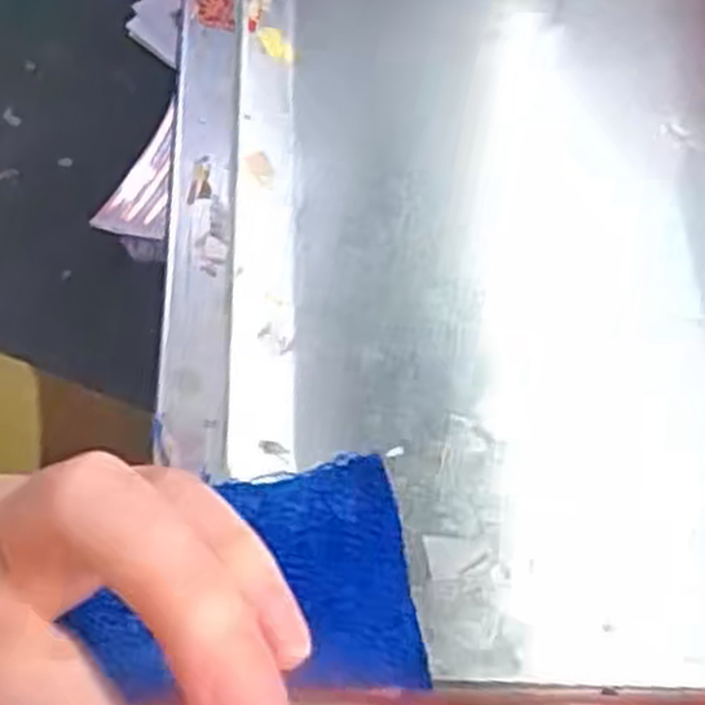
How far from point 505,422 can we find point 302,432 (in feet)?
0.21

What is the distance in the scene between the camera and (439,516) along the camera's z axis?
0.32 meters

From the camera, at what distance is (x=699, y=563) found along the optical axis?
1.030 feet

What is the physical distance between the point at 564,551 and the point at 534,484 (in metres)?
0.02

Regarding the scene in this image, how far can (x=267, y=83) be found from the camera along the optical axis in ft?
1.22

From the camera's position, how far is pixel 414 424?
0.33 meters

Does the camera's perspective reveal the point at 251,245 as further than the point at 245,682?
Yes

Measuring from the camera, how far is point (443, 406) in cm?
33.0

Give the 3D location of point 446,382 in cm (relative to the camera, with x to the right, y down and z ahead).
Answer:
(3.0, 0.9, 33.3)

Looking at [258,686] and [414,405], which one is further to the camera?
[414,405]

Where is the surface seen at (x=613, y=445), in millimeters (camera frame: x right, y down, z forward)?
(81, 28, 329)

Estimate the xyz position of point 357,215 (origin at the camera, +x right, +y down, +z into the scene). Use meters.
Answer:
(0.002, -0.050, 0.355)

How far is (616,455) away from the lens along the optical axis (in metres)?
0.33

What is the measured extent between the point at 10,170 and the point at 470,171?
0.91 m

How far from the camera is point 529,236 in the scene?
0.36 meters

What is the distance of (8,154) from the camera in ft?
3.88

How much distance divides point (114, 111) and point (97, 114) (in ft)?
0.09

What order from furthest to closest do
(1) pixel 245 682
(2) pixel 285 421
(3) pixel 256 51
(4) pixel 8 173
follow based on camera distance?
(4) pixel 8 173, (3) pixel 256 51, (2) pixel 285 421, (1) pixel 245 682

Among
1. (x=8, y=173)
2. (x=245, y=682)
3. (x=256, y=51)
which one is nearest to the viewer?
(x=245, y=682)

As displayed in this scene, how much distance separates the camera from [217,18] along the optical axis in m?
0.38

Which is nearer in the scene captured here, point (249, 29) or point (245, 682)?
point (245, 682)

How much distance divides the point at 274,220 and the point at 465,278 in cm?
6.9
